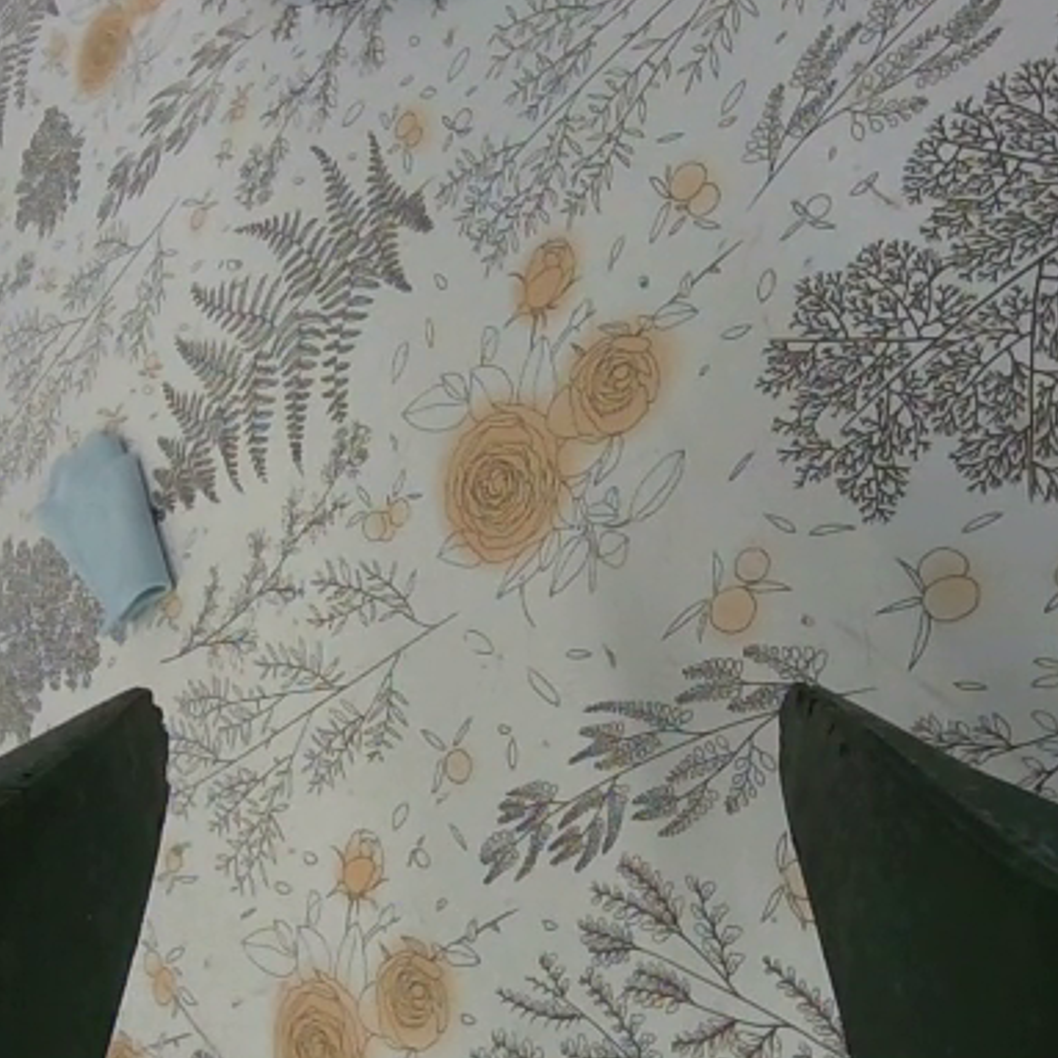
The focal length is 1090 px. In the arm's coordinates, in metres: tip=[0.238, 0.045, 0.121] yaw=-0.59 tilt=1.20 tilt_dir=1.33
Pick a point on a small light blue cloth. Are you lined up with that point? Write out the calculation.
Small light blue cloth: at (98, 520)
Spot straight below the gripper: (812, 744)
Offset right in the image ≈ -0.264 m
Offset up in the image ≈ 0.092 m
Image right, in the arm's axes = (cos(yaw), sin(yaw)) = (cos(-0.59), sin(-0.59)) = (0.831, -0.556)
Image up, in the arm's axes = (-sin(yaw), cos(yaw)) = (0.556, 0.831)
Move = offset right × image right + offset up × image up = -0.264 × (0.831, -0.556) + 0.092 × (0.556, 0.831) = (-0.168, 0.223) m
New position = tip + move = (0.238, 0.045) + (-0.168, 0.223) = (0.070, 0.268) m
Distance to move = √((-0.168)² + 0.223²) = 0.279 m
Lined up (within 0.02 m)? 0.279 ≥ 0.02, so no
